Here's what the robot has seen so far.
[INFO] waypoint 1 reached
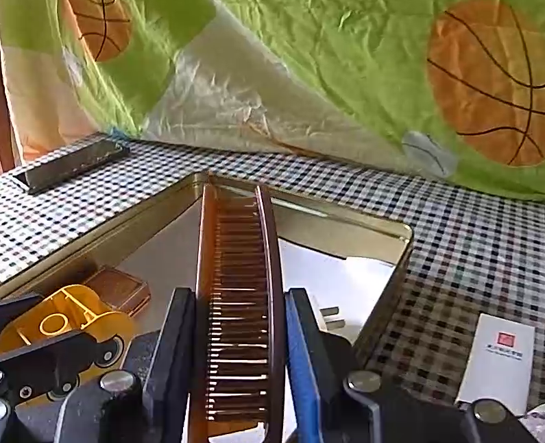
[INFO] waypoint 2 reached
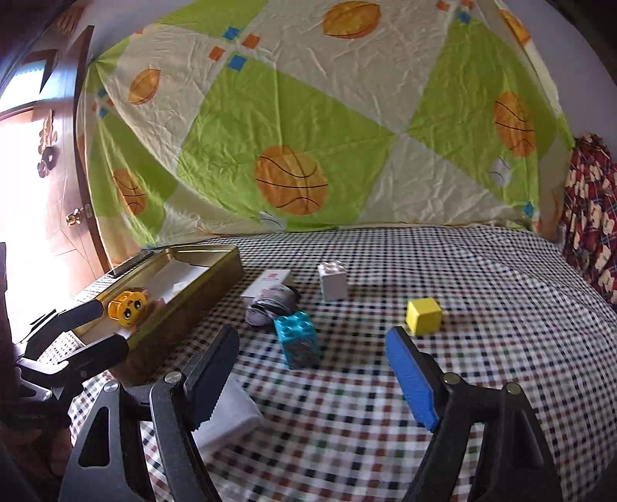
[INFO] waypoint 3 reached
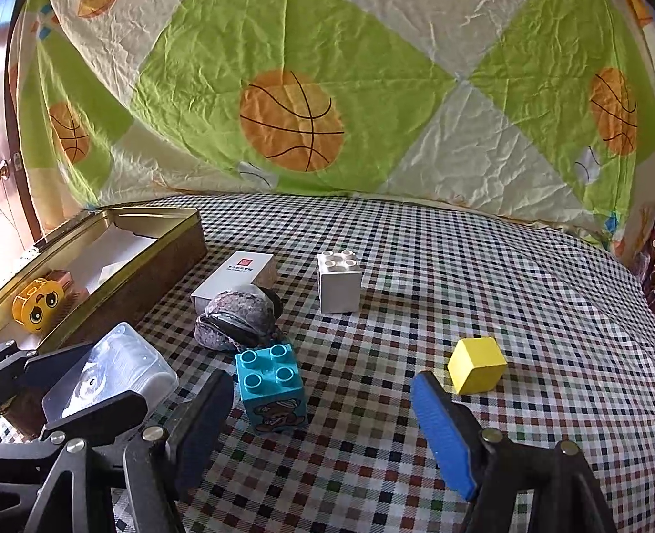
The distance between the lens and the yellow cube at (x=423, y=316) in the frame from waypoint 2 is 20.6 centimetres.
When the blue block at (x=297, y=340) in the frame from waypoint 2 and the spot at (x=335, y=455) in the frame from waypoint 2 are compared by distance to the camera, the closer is the spot at (x=335, y=455) in the frame from waypoint 2.
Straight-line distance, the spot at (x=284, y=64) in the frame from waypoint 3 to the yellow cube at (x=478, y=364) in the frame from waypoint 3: 41.6 centimetres.
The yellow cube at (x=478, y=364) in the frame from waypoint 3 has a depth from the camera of 15.0 centimetres.
